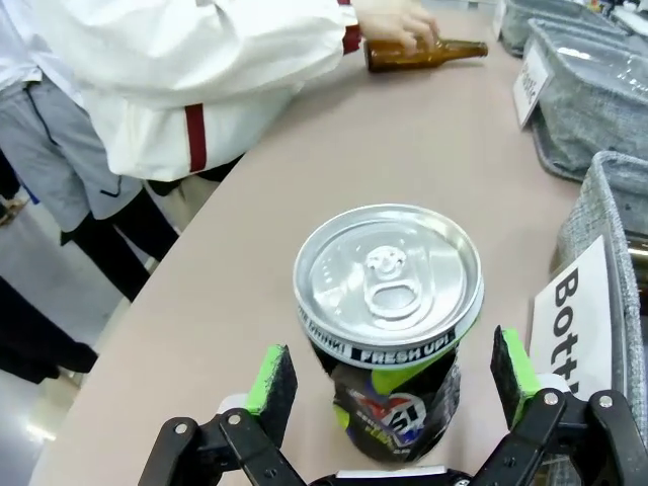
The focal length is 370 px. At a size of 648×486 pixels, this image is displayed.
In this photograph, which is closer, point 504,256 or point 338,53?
point 504,256

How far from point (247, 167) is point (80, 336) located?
144.9 centimetres

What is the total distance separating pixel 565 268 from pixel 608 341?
8.5 centimetres

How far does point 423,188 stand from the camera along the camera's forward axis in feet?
1.027

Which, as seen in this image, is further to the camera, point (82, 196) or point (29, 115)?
point (82, 196)

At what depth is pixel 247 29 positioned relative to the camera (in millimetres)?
321

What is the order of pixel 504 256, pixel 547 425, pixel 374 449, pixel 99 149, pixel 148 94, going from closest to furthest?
pixel 547 425
pixel 374 449
pixel 504 256
pixel 148 94
pixel 99 149

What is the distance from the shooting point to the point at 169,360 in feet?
0.766

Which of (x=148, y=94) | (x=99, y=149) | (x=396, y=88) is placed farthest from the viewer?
(x=99, y=149)

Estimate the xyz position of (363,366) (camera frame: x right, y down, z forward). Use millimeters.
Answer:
(10, 29, 89)

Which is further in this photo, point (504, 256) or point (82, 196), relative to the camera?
point (82, 196)

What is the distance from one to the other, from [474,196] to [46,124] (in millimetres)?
942

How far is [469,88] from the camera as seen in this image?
0.435 meters

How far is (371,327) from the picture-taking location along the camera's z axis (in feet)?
0.295

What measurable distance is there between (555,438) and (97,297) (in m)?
1.798

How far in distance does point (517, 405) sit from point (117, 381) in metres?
0.252

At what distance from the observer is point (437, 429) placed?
15.6 cm

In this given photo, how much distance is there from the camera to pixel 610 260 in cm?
14.9

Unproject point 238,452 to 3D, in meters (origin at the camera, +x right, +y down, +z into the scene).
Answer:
(-0.021, 0.051, 0.080)

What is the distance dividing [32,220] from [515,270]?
289.4 cm

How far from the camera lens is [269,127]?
42.9 centimetres

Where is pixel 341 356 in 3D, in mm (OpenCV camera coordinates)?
(4, 27, 90)

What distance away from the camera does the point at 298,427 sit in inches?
7.63
